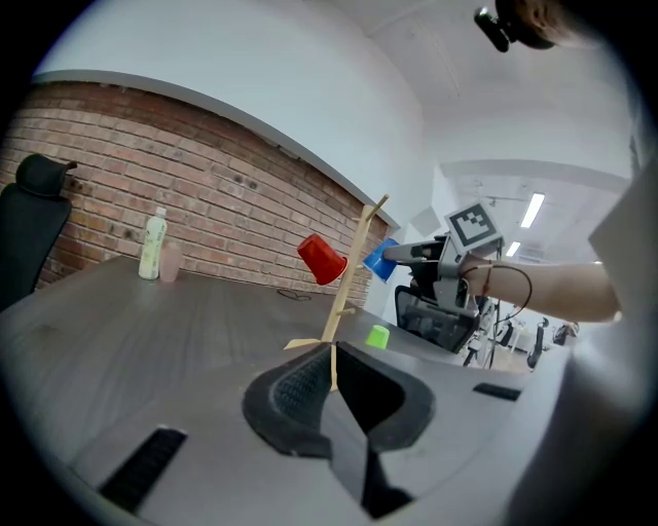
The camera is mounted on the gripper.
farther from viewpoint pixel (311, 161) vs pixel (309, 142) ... Pixel (311, 161)
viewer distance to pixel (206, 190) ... 0.512 metres
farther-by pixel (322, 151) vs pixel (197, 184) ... 0.172 metres
